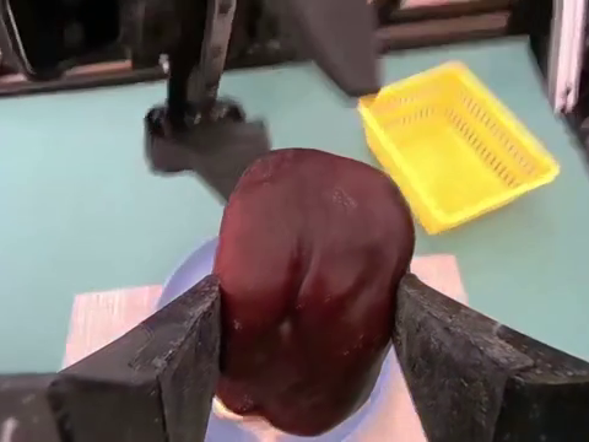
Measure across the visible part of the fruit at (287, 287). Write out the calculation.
True span ≈ 4.4 cm
Edge pixels: (214, 269), (393, 314)
Span in the image = sqrt((393 - 214)^2 + (314 - 269)^2) = 185 px
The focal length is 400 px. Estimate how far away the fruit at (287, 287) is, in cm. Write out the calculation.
Depth = focal length * true span / span in the image = 400 * 4.4 / 185 = 9.5 cm
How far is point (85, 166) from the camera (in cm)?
45.8
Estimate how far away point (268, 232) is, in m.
0.090
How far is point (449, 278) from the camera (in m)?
0.346
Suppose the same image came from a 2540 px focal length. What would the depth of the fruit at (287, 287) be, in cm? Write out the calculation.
Depth = focal length * true span / span in the image = 2540 * 4.4 / 185 = 60.4 cm
